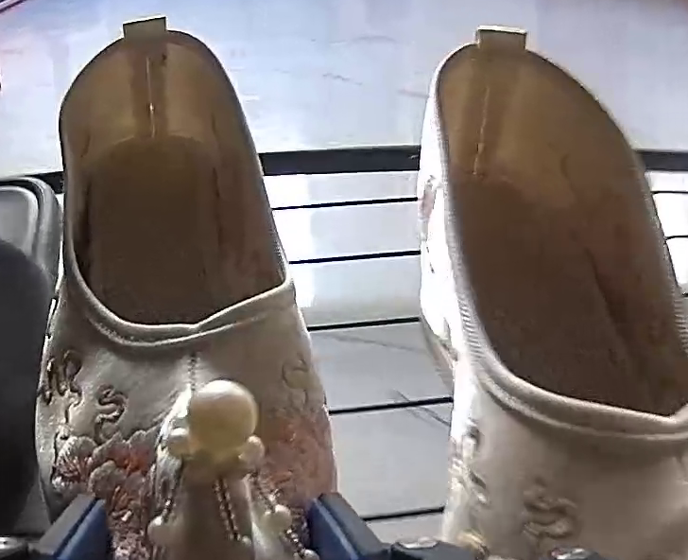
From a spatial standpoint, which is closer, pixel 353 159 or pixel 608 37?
pixel 353 159

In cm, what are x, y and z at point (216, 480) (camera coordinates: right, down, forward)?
(-2.3, 3.7, 12.6)

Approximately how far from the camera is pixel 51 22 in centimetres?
127.7

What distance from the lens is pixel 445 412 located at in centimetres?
29.9

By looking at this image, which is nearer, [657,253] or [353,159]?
[657,253]

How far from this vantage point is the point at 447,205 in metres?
0.18

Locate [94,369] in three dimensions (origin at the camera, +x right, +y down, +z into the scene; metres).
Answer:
(-0.069, 0.025, 0.186)

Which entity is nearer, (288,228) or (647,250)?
(647,250)

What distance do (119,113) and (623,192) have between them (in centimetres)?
17.7

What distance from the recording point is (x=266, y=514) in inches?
5.10

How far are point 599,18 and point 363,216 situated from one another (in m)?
1.06

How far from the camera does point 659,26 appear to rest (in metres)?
1.27

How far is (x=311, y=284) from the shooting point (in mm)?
386

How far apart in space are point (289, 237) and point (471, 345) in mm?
280

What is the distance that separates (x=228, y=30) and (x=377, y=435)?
89.4 cm

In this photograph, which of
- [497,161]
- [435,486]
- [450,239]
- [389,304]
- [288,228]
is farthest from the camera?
[288,228]

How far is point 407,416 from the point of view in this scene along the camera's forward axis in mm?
297

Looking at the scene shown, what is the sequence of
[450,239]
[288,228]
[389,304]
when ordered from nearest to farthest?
[450,239] < [389,304] < [288,228]

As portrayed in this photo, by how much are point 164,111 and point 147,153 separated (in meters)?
0.02

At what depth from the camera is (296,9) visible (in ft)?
3.88

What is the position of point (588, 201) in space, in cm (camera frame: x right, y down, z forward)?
(7.8, -2.5, 21.4)

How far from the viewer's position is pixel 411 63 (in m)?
0.84

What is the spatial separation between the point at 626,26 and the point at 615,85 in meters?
0.53
